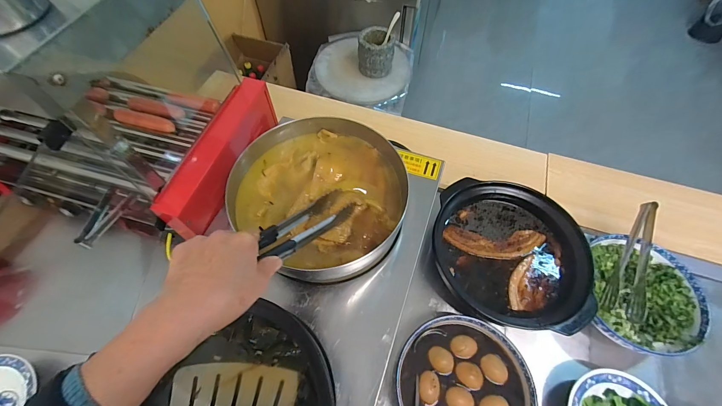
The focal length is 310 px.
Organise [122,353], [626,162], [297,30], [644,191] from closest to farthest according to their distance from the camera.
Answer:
[122,353] → [644,191] → [297,30] → [626,162]

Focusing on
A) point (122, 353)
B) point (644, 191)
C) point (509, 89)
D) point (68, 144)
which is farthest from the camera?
point (509, 89)

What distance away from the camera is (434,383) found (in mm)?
522

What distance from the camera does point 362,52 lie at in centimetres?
117.1

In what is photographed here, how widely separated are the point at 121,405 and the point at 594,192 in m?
0.92

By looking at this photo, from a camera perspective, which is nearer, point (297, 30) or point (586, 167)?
point (586, 167)

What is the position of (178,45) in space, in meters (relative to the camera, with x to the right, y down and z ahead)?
(-0.652, -0.562, 1.125)

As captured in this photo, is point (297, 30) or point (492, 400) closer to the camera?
point (492, 400)

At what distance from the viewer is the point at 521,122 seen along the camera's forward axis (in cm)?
185.8

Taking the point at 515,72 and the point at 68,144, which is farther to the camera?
the point at 515,72

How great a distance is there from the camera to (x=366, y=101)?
1.22 meters

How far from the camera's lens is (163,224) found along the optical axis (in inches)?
21.35

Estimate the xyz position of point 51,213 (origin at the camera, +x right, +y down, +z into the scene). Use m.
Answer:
(-0.839, 0.028, 0.852)

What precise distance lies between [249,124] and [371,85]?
0.73 metres

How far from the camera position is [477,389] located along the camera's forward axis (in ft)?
1.71

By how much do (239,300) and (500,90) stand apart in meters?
2.16

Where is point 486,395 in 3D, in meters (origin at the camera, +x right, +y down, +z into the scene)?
(0.206, 0.318, 0.519)

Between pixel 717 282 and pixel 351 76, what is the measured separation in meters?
1.19

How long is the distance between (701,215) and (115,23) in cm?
111.4

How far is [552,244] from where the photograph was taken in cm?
64.1

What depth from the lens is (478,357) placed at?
1.796ft

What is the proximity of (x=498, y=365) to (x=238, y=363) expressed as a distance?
42.0 centimetres

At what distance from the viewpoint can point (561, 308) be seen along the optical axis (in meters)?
0.55
